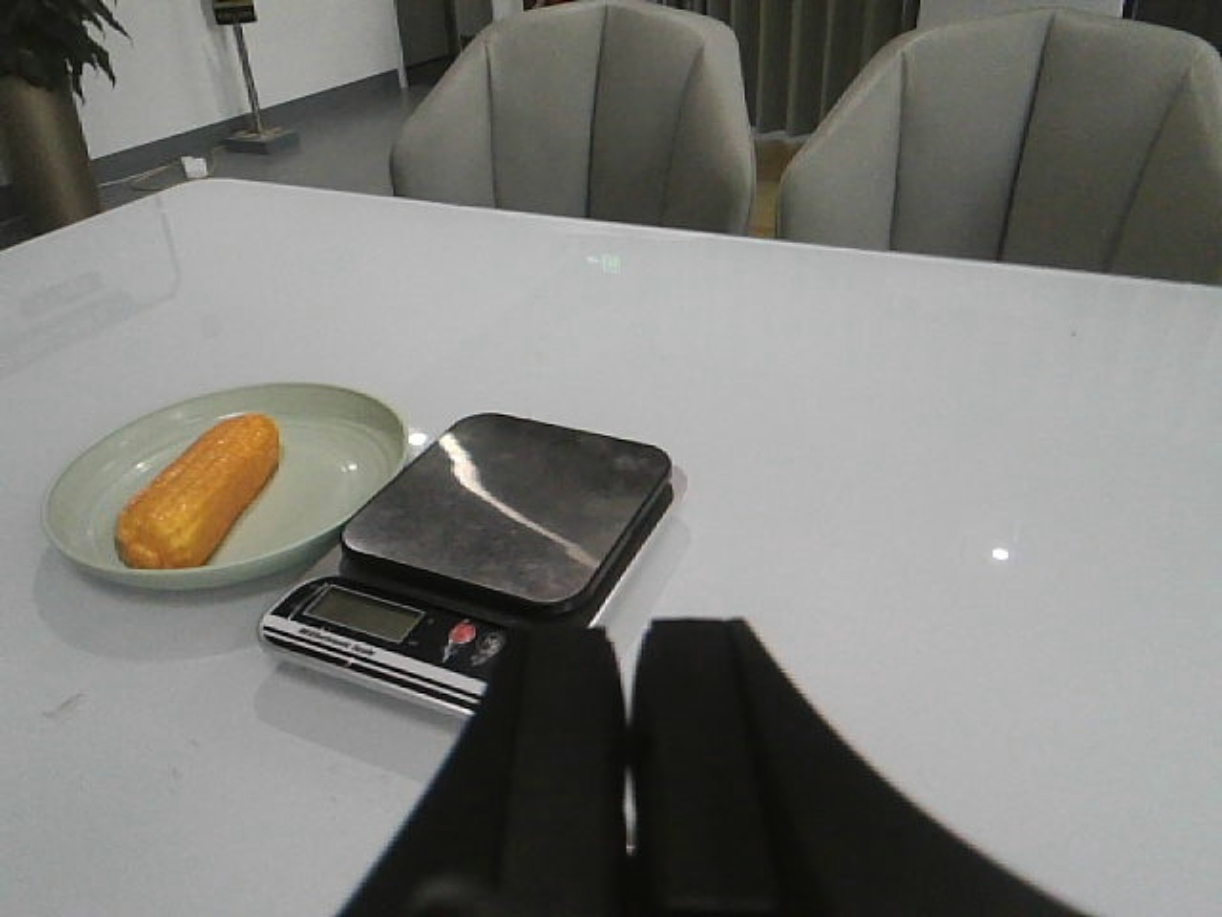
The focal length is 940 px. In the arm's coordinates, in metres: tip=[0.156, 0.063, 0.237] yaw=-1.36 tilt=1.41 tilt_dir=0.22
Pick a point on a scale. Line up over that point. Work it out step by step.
Scale: at (516, 524)
Where the gripper would land: (629, 694)
Gap right in the picture ≈ -0.060 m
Gap up in the picture ≈ 0.298 m
Picture right, in the arm's axes = (cos(yaw), sin(yaw)) = (cos(-1.36), sin(-1.36)) = (0.209, -0.978)
Picture up, in the arm's axes = (-sin(yaw), cos(yaw)) = (0.978, 0.209)
Move = gap right × picture right + gap up × picture up = -0.060 × (0.209, -0.978) + 0.298 × (0.978, 0.209) = (0.279, 0.121) m
New position = tip + move = (0.156, 0.063) + (0.279, 0.121) = (0.435, 0.184) m
Distance to move = √(0.279² + 0.121²) = 0.304 m
Lined up before moving (within 0.02 m)? 0.304 ≥ 0.02, so no
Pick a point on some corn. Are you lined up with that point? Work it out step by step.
Corn: at (172, 526)
Where the gripper would land: (629, 694)
Gap right in the picture ≈ -0.233 m
Gap up in the picture ≈ 0.303 m
Picture right, in the arm's axes = (cos(yaw), sin(yaw)) = (cos(-1.36), sin(-1.36)) = (0.209, -0.978)
Picture up, in the arm's axes = (-sin(yaw), cos(yaw)) = (0.978, 0.209)
Move = gap right × picture right + gap up × picture up = -0.233 × (0.209, -0.978) + 0.303 × (0.978, 0.209) = (0.248, 0.291) m
New position = tip + move = (0.156, 0.063) + (0.248, 0.291) = (0.404, 0.354) m
Distance to move = √(0.248² + 0.291²) = 0.382 m
Lined up (within 0.02 m)? 0.382 ≥ 0.02, so no
